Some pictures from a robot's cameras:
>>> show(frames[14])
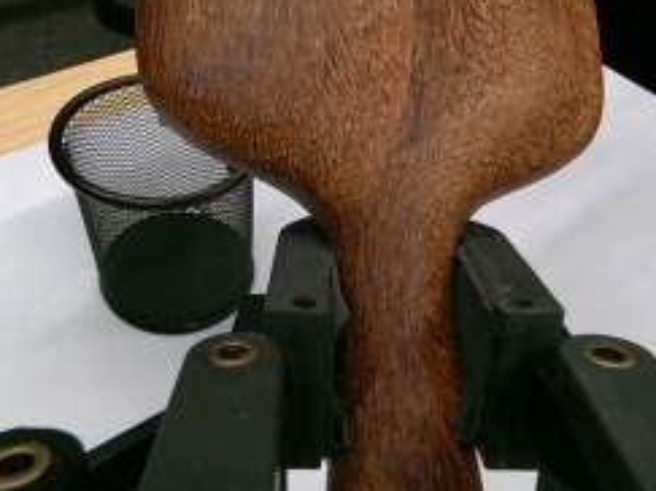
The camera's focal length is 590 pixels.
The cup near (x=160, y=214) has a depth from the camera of 234 mm.
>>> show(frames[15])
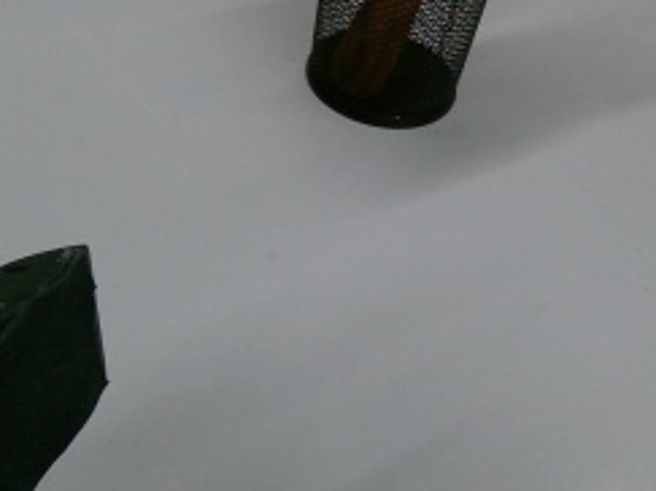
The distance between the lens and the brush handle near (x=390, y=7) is 253 mm.
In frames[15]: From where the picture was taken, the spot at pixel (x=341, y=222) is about 251 mm away.
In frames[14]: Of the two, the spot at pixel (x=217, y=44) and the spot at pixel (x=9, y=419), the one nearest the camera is the spot at pixel (x=217, y=44).
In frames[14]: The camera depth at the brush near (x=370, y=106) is 100 mm.
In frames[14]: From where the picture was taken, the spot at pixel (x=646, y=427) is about 59 mm away.
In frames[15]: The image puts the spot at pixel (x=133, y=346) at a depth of 199 mm.
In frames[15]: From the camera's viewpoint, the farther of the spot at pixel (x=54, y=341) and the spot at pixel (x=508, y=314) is the spot at pixel (x=508, y=314).
